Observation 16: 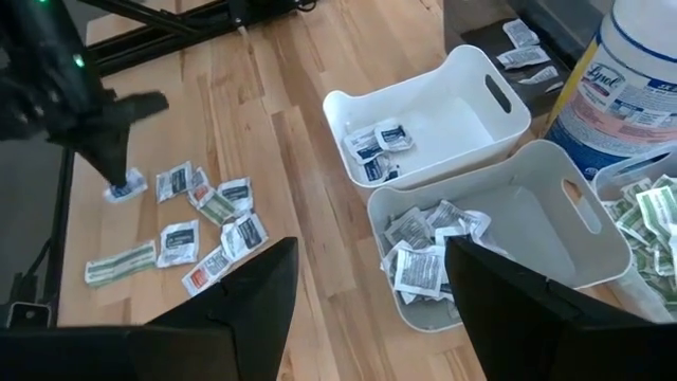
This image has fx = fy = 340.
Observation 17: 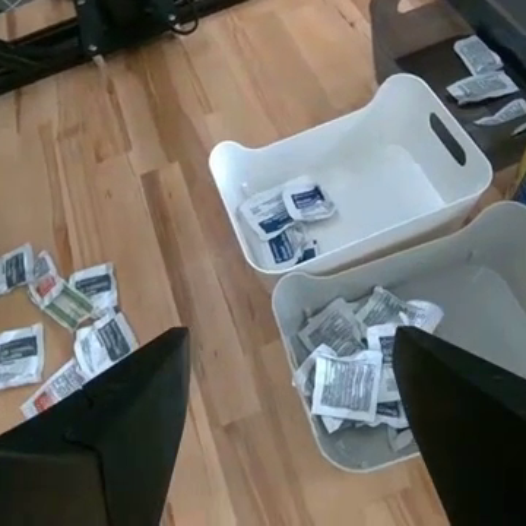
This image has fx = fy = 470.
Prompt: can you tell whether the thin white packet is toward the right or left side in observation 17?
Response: Left.

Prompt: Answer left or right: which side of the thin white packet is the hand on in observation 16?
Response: Right.

